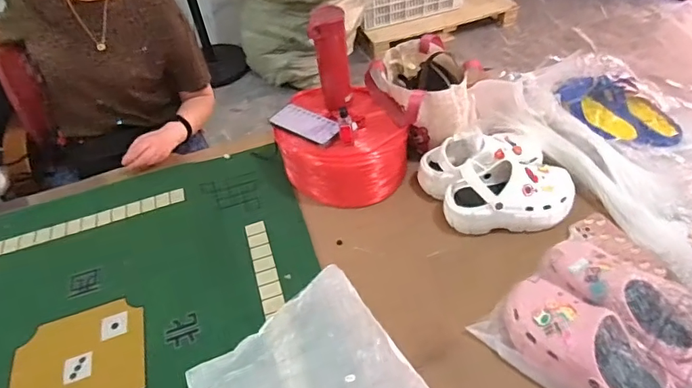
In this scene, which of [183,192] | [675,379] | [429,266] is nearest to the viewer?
[675,379]

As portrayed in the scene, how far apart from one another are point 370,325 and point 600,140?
0.564 metres

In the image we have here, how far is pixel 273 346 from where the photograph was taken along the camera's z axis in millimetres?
768

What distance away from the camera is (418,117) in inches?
36.57

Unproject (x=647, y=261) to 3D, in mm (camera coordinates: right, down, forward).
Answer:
(517, 116, 801)

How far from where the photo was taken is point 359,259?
879 mm

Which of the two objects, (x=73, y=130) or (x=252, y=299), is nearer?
(x=252, y=299)

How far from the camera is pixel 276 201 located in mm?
999

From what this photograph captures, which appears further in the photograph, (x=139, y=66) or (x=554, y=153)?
(x=139, y=66)

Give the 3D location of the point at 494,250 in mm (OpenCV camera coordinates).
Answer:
(269, 101, 854)

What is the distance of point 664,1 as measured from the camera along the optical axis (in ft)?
7.513

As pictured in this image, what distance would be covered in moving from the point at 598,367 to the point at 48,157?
1320mm

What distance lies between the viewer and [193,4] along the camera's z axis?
211.3 cm

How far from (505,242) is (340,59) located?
46.2 cm

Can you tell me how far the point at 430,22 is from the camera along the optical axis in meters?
2.288

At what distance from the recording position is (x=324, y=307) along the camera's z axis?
0.787 metres

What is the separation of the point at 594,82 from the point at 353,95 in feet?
1.619

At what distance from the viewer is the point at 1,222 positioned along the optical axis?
101.2 centimetres

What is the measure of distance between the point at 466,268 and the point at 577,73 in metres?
0.496

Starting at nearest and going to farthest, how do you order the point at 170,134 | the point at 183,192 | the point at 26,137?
the point at 183,192 < the point at 170,134 < the point at 26,137

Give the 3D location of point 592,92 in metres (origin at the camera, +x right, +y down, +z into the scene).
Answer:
(0.506, -0.207, 0.950)

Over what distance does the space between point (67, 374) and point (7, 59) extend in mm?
831

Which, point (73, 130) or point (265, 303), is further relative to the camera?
point (73, 130)
